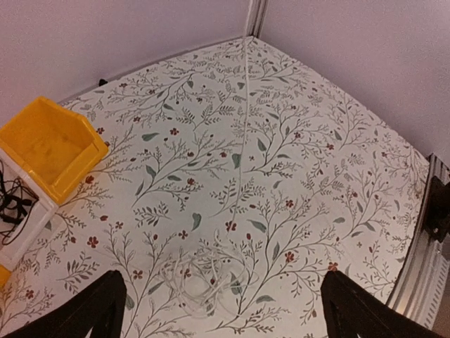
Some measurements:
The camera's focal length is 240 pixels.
Robot self-check: advance 40 cm in gripper direction; still short of the yellow bin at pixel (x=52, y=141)? No
Identify whether the yellow bin is left or right of the gripper in the image. Left
